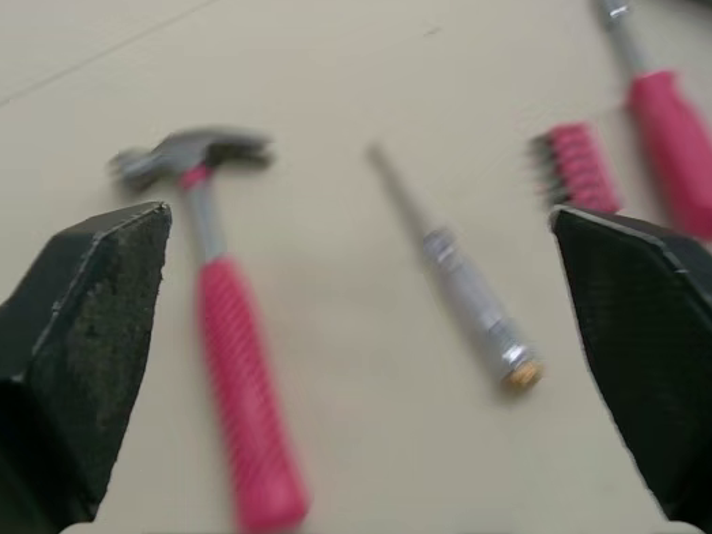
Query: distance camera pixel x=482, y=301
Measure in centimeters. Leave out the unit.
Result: 20.0
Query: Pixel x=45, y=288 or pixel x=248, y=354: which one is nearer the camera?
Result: pixel x=45, y=288
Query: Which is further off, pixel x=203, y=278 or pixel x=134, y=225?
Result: pixel x=203, y=278
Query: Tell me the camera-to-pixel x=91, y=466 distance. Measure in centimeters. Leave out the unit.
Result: 6.6
